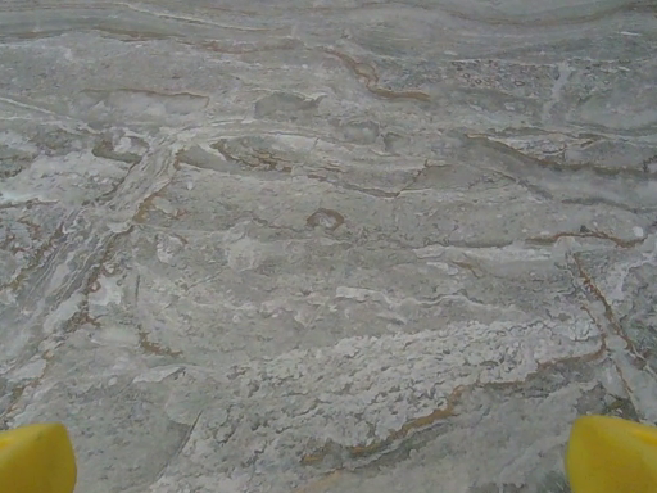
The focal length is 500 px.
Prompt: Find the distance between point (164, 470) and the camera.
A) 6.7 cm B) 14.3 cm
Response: B

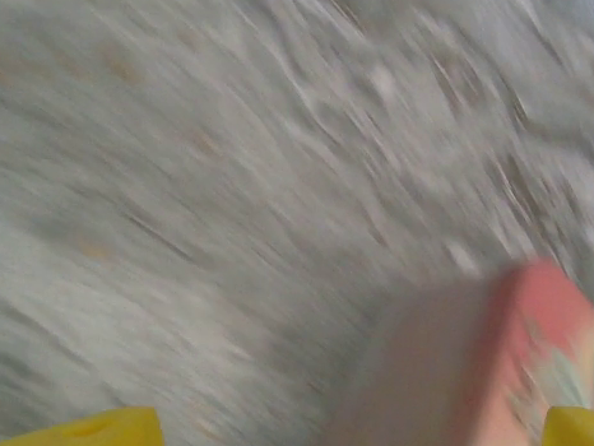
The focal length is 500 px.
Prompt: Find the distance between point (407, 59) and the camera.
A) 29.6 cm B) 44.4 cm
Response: A

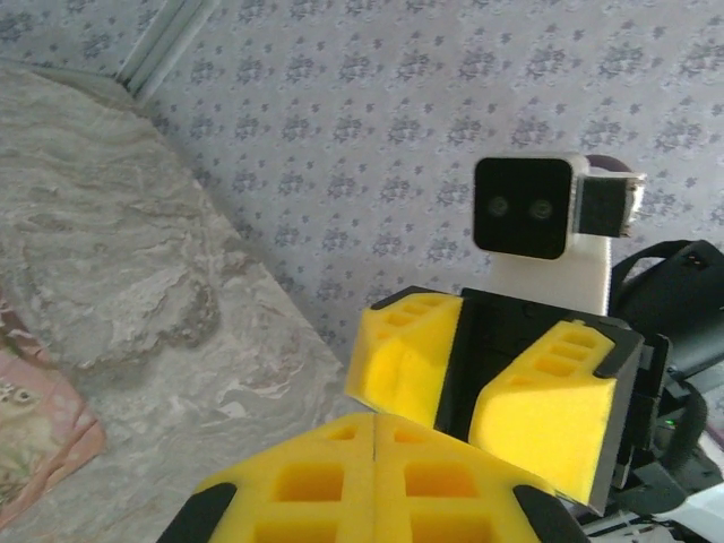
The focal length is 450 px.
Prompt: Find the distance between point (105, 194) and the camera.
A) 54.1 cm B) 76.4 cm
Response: A

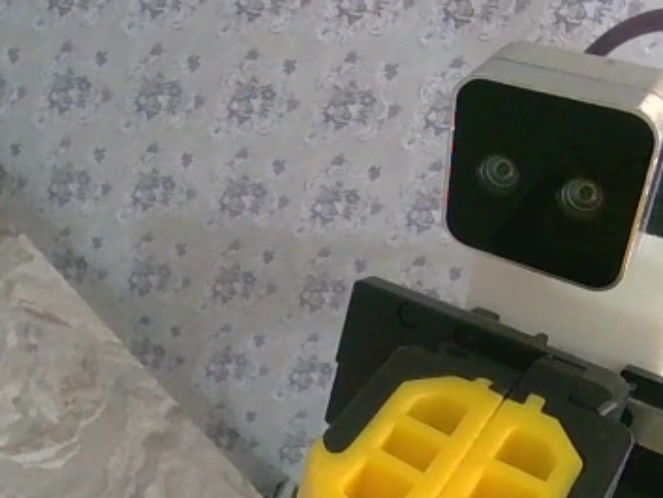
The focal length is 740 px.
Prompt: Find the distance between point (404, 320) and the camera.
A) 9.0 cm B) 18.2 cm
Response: B

